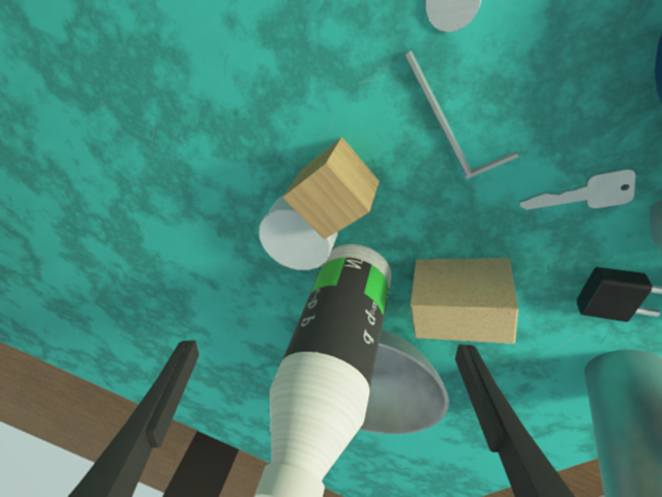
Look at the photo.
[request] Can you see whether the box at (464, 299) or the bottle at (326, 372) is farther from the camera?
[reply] I think the box.
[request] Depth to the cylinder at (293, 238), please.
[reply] Estimated at 0.252 m.
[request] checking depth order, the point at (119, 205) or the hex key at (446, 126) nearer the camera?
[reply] Going with the hex key at (446, 126).
